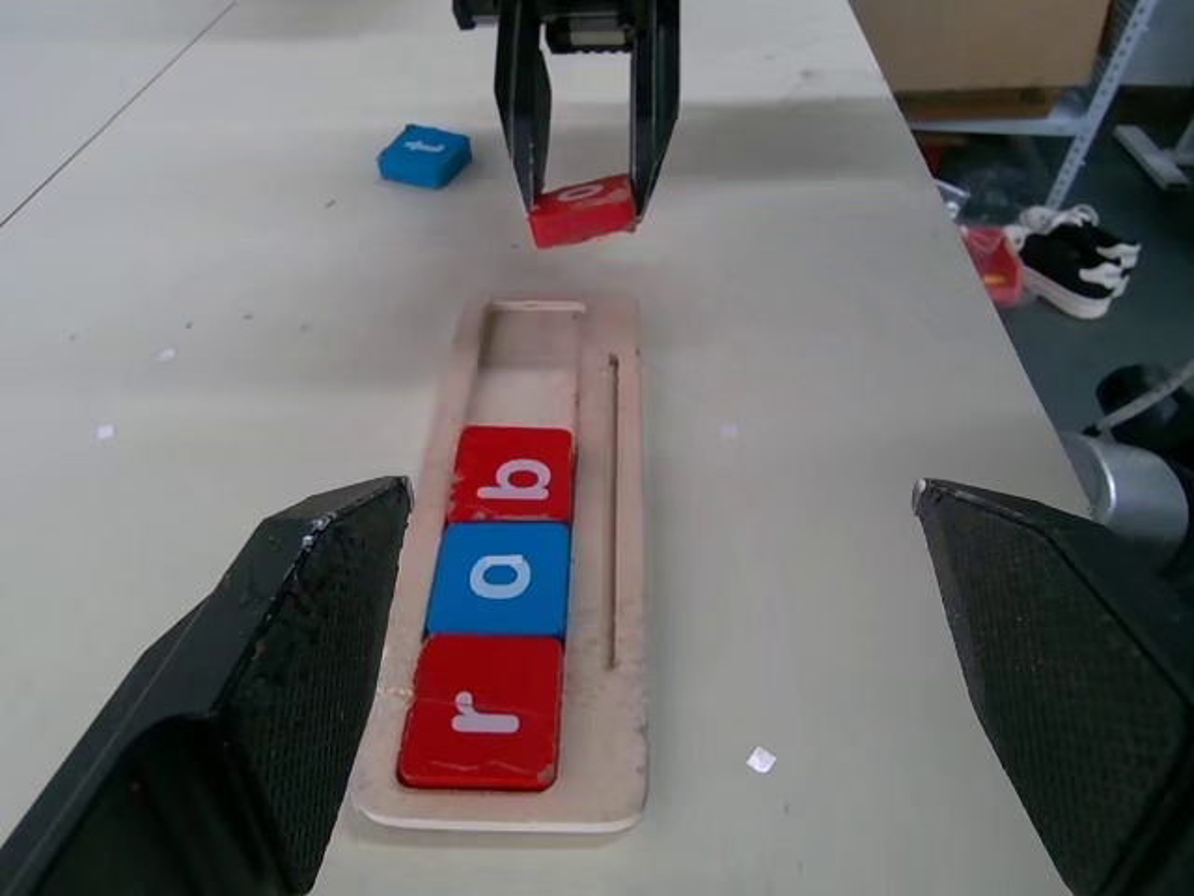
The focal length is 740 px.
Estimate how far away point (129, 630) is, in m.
0.169
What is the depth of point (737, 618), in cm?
17.4
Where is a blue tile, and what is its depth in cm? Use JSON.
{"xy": [424, 155], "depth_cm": 29.9}
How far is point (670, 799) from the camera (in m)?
0.147
